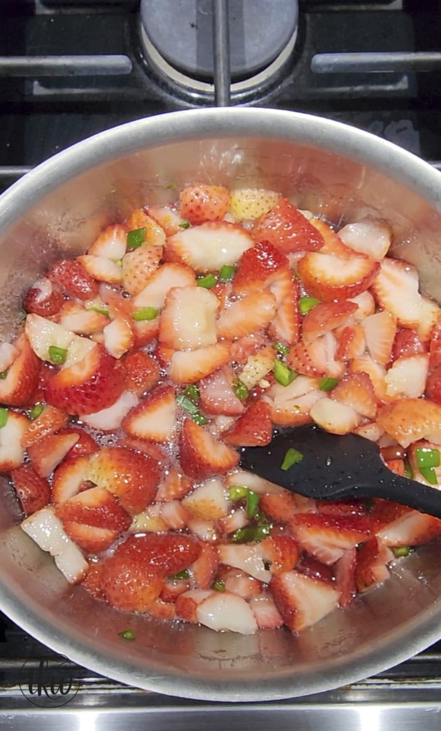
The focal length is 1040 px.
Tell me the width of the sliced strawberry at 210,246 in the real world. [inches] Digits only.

0.9

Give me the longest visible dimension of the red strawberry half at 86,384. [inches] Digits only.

1.4

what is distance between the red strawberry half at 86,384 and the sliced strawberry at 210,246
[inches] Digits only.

3.3

